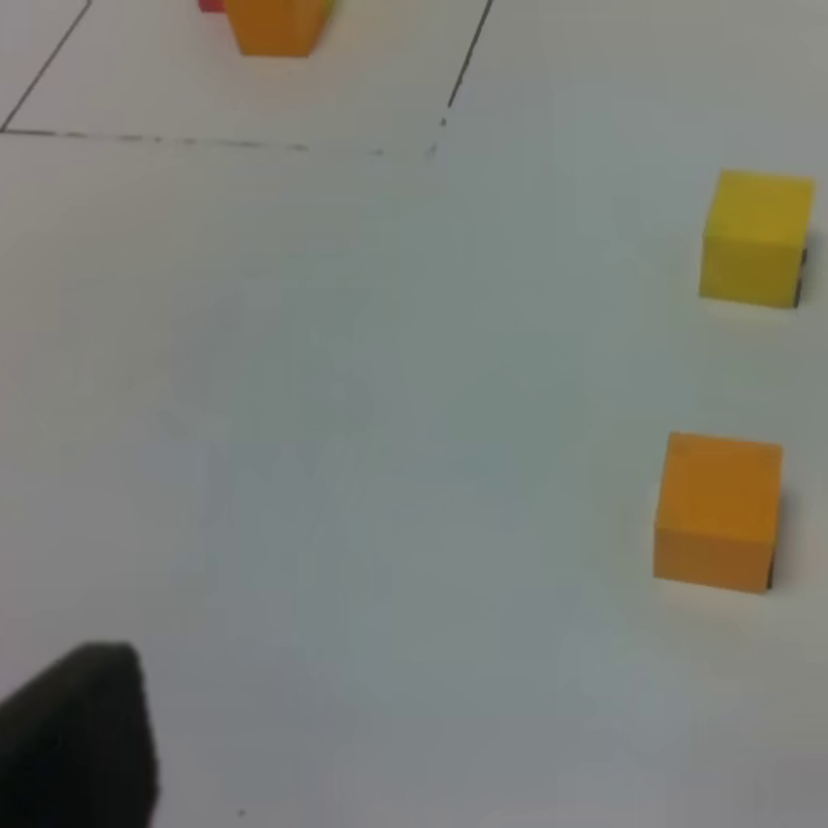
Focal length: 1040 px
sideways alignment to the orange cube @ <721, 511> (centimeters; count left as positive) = -7.0
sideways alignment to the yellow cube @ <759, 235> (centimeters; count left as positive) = -10.1
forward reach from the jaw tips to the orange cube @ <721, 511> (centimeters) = 20.7
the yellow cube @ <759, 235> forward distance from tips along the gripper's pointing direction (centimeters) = 31.6
